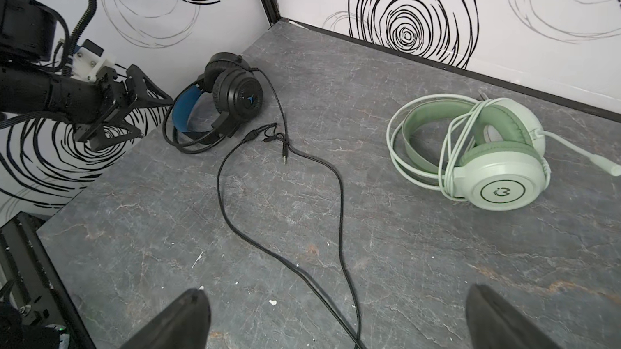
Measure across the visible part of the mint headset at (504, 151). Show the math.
Real size ≈ 14.4 cm
Edge pixels: (488, 209), (518, 103)
Size in the image = √((518 − 488)² + (209 − 103)²) = 110 px
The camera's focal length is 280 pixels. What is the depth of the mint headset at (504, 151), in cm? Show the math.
Depth = focal length × real size / size in the image = 280 × 14.4 / 110 = 36.7 cm
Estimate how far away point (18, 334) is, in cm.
32.8
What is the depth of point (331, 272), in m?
0.39
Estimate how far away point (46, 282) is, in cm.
45.5
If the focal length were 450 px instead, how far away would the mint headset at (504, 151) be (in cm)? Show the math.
Depth = focal length × real size / size in the image = 450 × 14.4 / 110 = 58.9 cm
